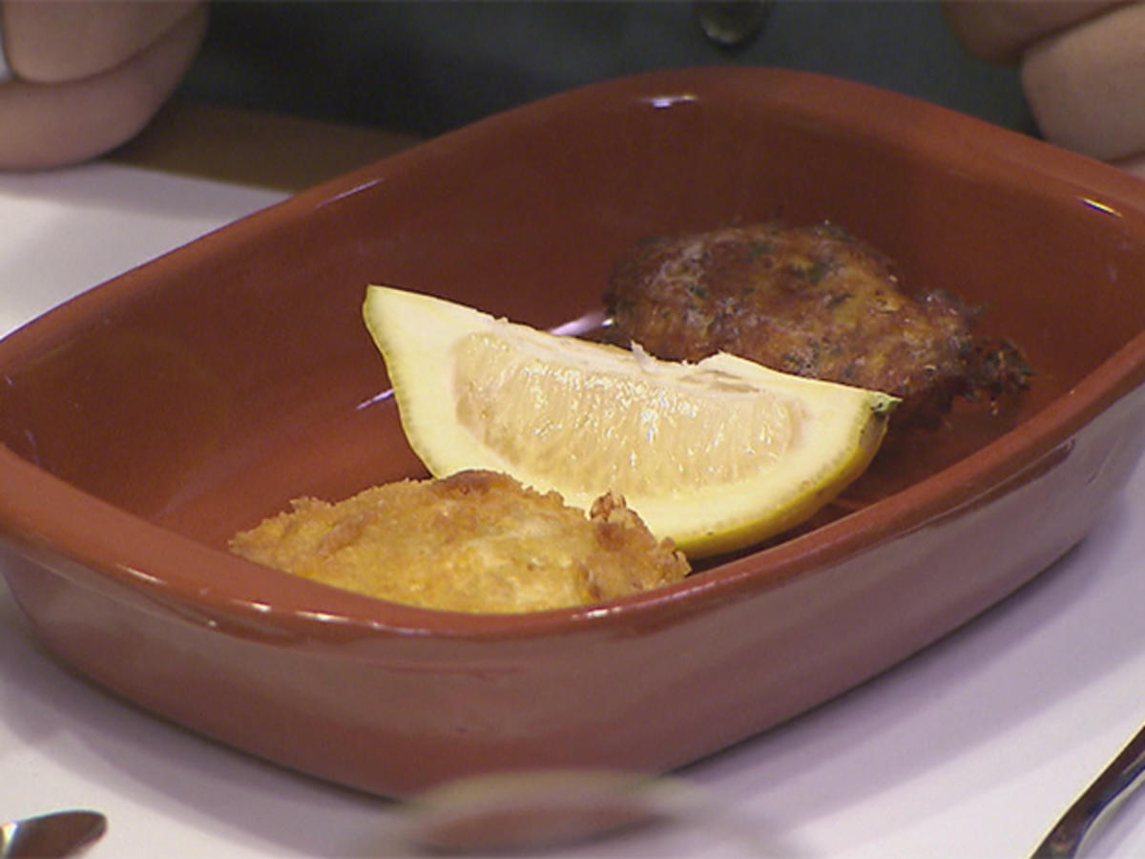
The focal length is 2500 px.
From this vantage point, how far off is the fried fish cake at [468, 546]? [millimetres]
It's roughly 332 mm from the lens.
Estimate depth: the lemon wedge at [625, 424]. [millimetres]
It's 374 mm away.
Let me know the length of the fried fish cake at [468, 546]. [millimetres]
I make the fried fish cake at [468, 546] about 61 mm.
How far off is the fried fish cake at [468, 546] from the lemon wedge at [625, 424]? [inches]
Approximately 2 in.
